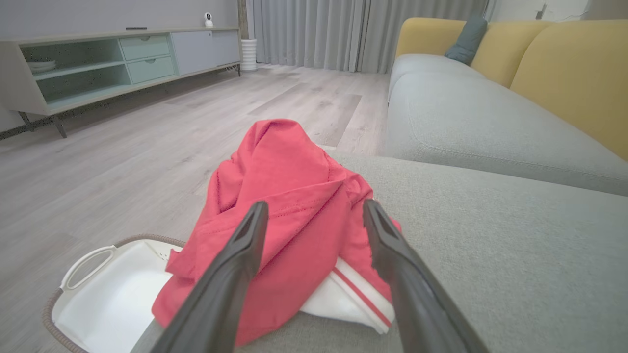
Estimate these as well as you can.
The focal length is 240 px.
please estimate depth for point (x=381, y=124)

around 166 centimetres

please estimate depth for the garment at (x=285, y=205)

around 18 centimetres

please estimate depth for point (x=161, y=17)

around 207 centimetres

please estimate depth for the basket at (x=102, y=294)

around 48 centimetres

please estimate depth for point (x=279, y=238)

around 17 centimetres

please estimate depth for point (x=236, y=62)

around 270 centimetres

